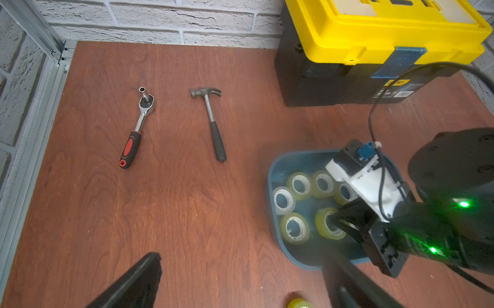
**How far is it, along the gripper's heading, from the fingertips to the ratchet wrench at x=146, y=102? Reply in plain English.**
Looks like 30.2 centimeters.

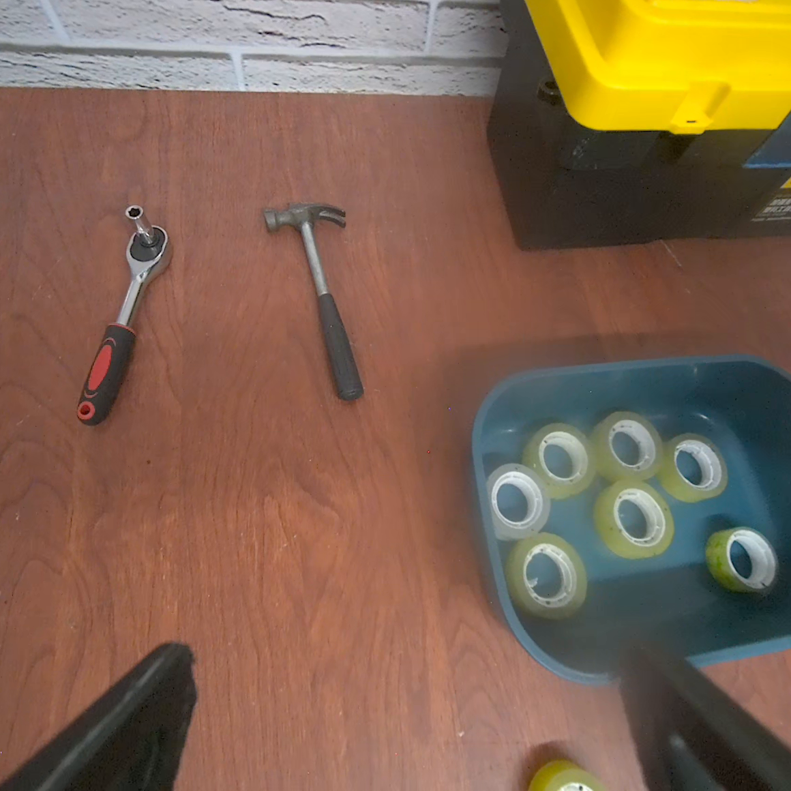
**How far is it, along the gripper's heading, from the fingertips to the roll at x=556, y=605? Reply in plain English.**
Looks like 14.3 centimeters.

